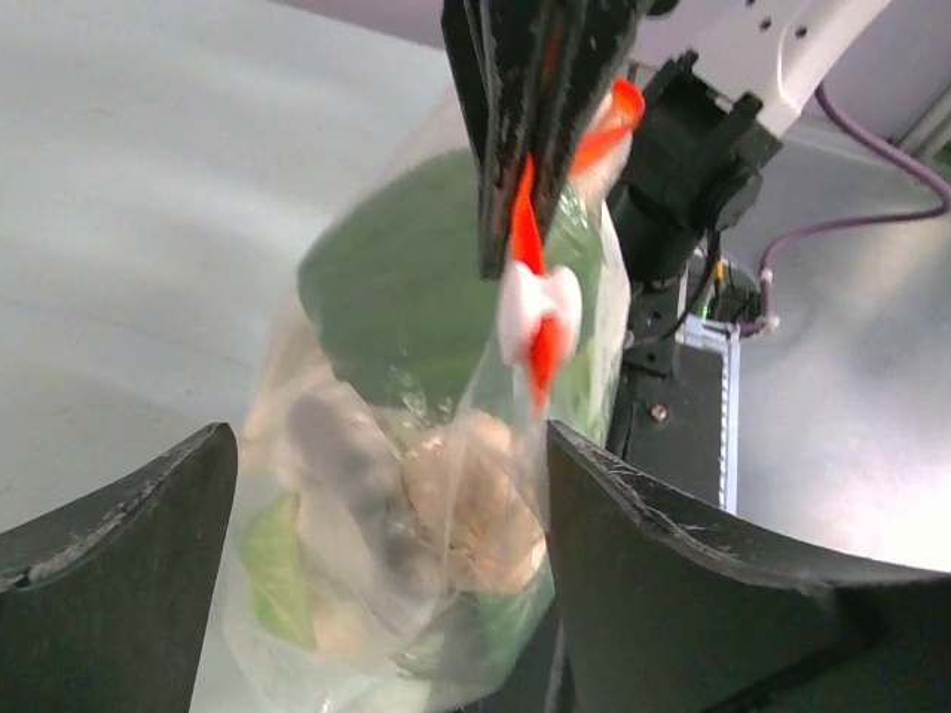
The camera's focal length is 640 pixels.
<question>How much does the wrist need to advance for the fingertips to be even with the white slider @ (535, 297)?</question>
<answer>0.8 cm</answer>
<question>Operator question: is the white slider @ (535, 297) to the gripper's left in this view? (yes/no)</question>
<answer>no</answer>
